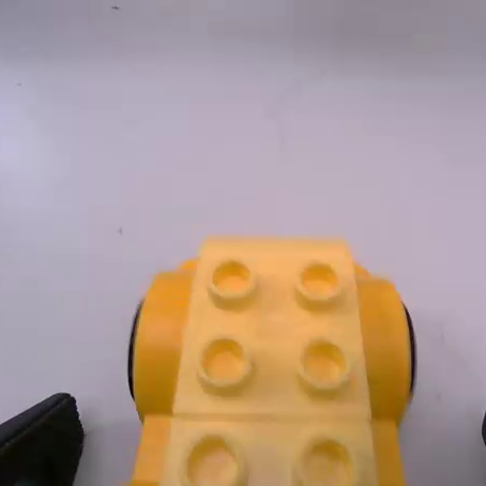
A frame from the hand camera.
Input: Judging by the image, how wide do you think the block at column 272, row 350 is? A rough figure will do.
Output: I'd estimate 31 mm.
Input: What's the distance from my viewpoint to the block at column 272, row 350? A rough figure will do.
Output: The camera is 73 mm from the block at column 272, row 350.
